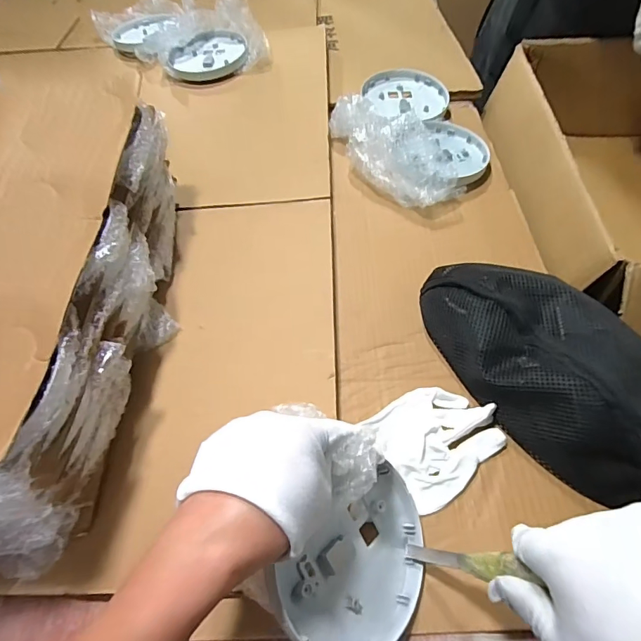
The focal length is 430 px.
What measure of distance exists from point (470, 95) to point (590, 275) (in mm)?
413

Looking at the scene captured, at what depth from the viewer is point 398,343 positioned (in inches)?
18.14

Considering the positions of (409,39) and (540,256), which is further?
(409,39)

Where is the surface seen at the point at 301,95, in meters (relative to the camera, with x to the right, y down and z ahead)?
(-0.029, -0.352, 0.671)

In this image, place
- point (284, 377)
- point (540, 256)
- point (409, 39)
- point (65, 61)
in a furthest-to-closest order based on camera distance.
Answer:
point (409, 39)
point (65, 61)
point (540, 256)
point (284, 377)

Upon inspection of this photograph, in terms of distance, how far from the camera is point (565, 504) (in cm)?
36.6

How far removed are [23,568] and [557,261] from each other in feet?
1.938

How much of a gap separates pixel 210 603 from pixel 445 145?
61.9 cm

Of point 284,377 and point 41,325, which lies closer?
point 41,325

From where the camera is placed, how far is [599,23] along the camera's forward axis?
671mm

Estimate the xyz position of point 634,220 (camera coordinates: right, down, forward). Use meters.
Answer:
(0.498, -0.159, 0.683)

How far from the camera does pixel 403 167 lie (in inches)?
21.69

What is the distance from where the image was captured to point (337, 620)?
0.980 ft

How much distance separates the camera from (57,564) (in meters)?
0.334

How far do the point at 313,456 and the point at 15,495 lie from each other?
7.13 inches

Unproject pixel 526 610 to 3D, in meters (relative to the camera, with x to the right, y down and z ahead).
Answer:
(0.115, 0.162, 0.240)

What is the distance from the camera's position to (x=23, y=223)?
0.364 meters

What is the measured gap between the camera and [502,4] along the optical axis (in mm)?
757

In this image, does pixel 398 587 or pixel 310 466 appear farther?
pixel 398 587

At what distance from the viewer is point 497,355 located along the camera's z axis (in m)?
0.397

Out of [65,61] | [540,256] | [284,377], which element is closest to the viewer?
[284,377]

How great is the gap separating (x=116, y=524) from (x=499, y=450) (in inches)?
13.20

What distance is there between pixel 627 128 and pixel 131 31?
0.904 m
